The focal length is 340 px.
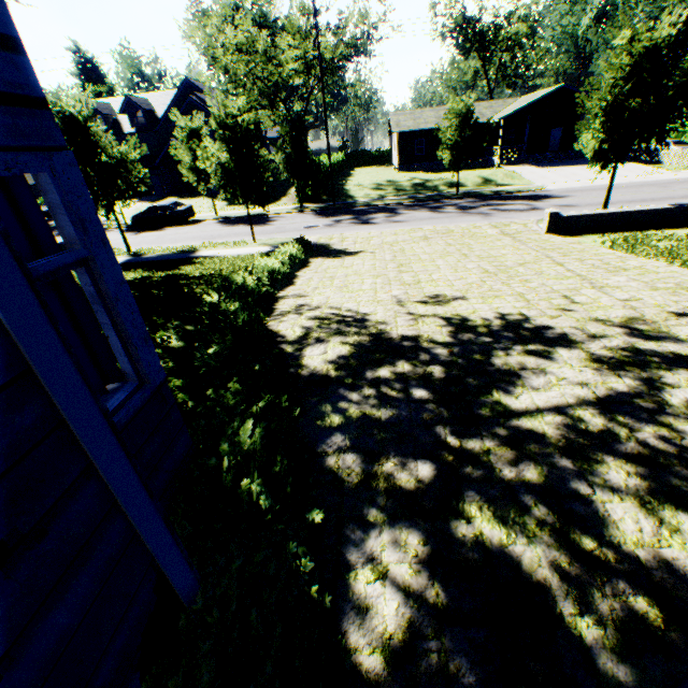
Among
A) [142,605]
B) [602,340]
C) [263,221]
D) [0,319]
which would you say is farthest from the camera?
[263,221]

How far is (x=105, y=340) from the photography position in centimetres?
249

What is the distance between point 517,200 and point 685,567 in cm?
2423

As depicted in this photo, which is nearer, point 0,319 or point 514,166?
point 0,319

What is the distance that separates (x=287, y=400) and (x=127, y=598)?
2.66 m

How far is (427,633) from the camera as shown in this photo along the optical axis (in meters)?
2.36

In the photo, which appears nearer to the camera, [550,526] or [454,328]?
[550,526]

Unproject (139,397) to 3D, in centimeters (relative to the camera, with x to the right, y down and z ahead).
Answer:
(-147, 38, 246)

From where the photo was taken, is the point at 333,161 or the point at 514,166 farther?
the point at 333,161

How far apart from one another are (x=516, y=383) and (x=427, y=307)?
2856mm

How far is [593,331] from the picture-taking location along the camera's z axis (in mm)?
5570

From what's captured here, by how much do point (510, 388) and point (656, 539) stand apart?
2051 millimetres

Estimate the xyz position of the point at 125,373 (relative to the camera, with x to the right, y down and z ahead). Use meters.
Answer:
(-1.68, 0.23, 2.64)

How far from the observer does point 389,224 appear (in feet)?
63.7

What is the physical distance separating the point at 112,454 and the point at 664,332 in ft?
23.5

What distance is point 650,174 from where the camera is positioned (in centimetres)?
2677

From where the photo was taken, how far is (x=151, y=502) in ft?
5.69

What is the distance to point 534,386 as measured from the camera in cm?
452

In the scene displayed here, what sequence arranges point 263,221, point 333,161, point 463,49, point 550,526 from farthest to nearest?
point 463,49 → point 333,161 → point 263,221 → point 550,526

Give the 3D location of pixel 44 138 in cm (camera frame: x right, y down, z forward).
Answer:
(-161, -111, 185)

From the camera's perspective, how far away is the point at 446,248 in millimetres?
13234

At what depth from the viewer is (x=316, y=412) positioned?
14.7ft

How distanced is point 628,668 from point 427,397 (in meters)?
2.82
